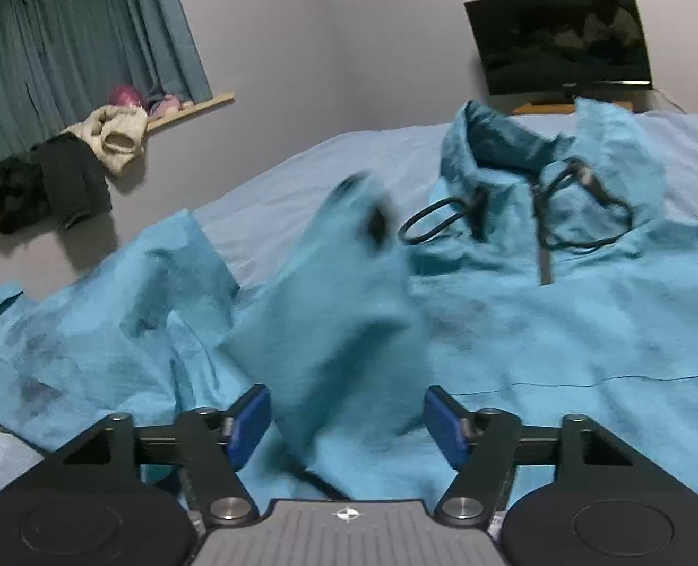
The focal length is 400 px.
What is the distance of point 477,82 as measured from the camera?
1807 millimetres

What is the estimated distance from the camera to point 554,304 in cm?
28.9

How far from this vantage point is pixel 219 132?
1888 mm

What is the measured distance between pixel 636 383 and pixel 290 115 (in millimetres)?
2311

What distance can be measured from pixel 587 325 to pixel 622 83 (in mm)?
1656

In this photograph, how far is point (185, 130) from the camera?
1750 mm

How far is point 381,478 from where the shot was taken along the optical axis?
8.35 inches

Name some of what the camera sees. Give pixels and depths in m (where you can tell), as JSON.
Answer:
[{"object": "collar", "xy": [531, 157], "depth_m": 0.440}, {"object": "blue bedsheet", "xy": [292, 178]}, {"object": "blurred sleeve", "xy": [339, 311]}, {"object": "dark monitor", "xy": [562, 43], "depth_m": 1.296}]

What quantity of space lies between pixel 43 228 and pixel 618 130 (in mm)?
1864

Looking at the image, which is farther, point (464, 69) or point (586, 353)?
point (464, 69)

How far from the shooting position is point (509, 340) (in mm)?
277

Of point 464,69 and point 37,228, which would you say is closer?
point 37,228

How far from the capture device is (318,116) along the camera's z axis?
2.334m

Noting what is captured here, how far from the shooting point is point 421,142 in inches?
34.37

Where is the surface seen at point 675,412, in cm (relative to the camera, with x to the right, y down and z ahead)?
(20.1, 7.7, 17.1)

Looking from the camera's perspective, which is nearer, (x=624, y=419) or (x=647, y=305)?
(x=624, y=419)

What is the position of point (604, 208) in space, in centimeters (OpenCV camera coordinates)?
(27.2, -8.3, 35.5)

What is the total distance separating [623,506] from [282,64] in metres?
2.502
